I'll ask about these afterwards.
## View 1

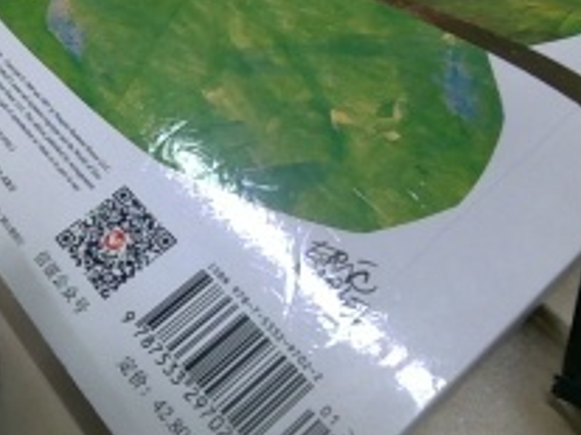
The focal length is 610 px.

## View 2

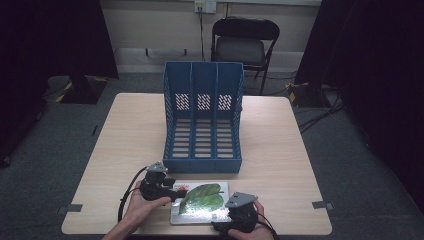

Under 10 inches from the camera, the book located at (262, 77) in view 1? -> Yes
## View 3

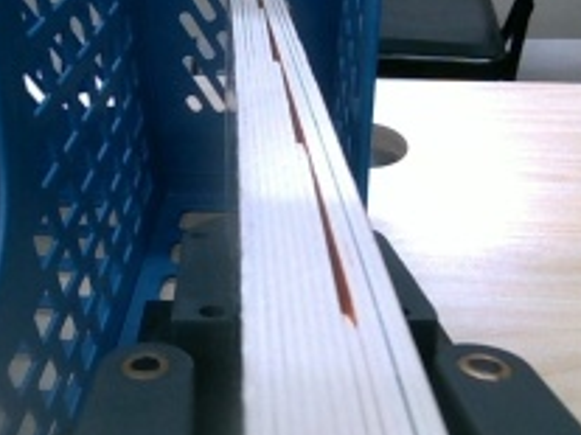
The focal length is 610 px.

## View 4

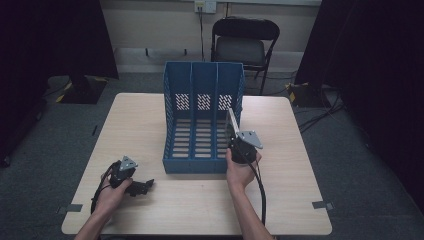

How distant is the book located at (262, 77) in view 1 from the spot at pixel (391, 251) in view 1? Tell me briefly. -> Around 1.6 inches, point to point.
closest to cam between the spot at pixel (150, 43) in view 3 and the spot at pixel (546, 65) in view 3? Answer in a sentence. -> The spot at pixel (150, 43) in view 3 is in front.
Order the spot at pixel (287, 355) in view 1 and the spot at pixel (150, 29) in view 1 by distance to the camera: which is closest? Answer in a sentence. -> That would be the spot at pixel (287, 355) in view 1.
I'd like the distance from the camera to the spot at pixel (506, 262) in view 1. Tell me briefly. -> 3.6 inches or so.
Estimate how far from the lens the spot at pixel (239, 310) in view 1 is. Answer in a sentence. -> The spot at pixel (239, 310) in view 1 sits about 3.8 inches away.
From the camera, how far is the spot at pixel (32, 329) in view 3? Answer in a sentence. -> The depth is 6.1 inches.
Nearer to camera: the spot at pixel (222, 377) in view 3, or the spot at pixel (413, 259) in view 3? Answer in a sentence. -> That's the spot at pixel (222, 377) in view 3.
